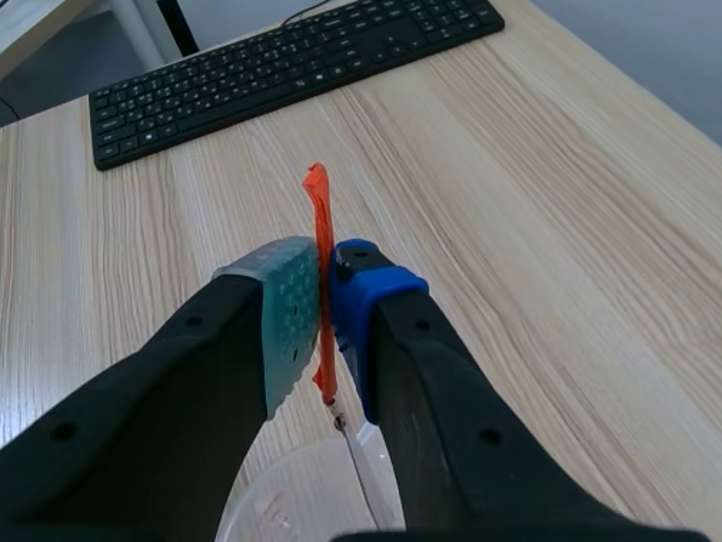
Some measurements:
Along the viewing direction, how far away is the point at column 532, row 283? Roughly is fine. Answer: 37 centimeters
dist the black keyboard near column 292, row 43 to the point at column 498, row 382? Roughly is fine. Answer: 41 centimeters
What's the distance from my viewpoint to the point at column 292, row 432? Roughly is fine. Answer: 34 centimeters
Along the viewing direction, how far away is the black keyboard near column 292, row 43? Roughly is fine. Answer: 57 centimeters
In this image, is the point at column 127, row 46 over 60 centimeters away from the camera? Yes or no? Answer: yes
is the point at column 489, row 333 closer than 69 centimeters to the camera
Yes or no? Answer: yes
